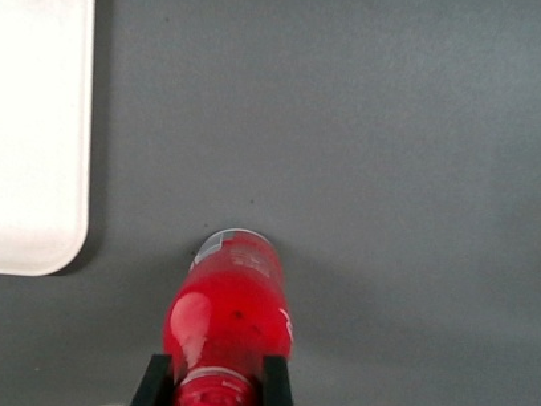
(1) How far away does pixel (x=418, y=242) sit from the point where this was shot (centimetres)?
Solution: It's 31.9 cm away.
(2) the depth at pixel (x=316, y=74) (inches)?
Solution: 12.0 in from the camera.
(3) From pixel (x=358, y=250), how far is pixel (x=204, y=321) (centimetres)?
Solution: Approximately 16.4 cm.
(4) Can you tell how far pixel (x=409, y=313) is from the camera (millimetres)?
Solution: It's about 324 mm away.
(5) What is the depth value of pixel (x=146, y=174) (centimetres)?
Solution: About 30.6 cm from the camera.
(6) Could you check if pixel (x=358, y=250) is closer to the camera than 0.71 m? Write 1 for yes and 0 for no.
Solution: 1
